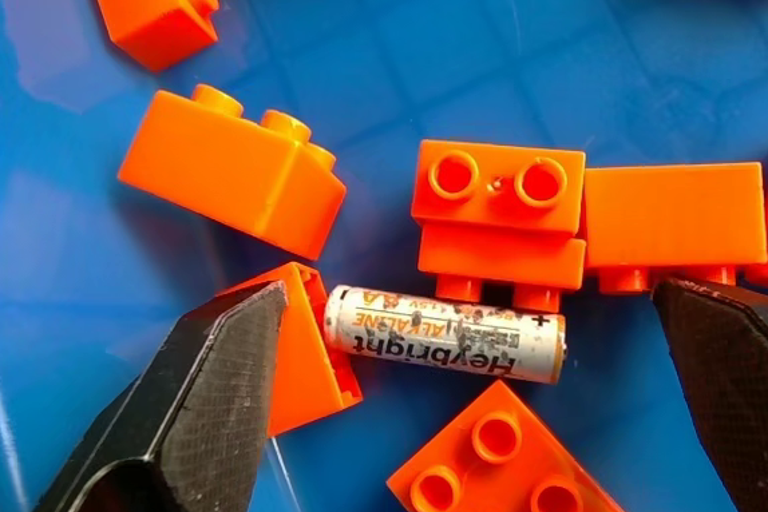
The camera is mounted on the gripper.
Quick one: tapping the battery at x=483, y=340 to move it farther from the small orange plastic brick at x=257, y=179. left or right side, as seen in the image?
left

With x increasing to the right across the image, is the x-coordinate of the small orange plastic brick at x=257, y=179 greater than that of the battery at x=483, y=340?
no

